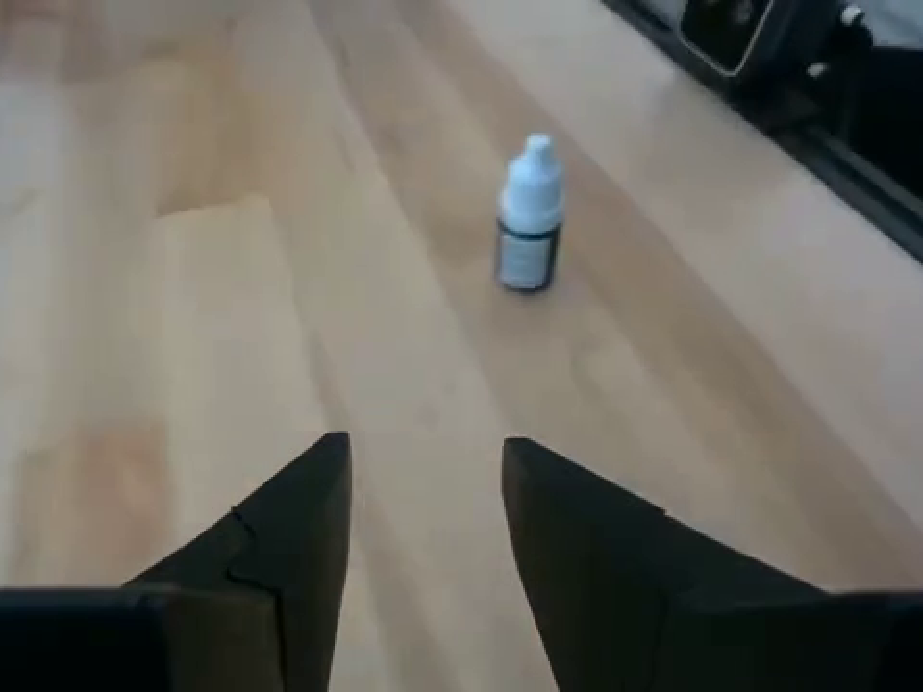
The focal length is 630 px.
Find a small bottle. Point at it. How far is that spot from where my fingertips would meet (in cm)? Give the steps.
Where the fingertips would meet: at (428, 461), depth ≈ 11.0 cm
Small bottle: at (529, 200), depth ≈ 17.4 cm
Ahead = object depth - fingertip depth = 17.4 - 11.0 = 6.4 cm
Right of the fingertips ≈ 3.4 cm
Down from the fingertips ≈ -6.1 cm
Distance = √(ahead² + right² + down²) = √(6.4² + 3.4² + (-6.1)²) = 9.5 cm
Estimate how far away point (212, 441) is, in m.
0.176
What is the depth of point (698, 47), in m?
0.244
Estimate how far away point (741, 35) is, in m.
0.226
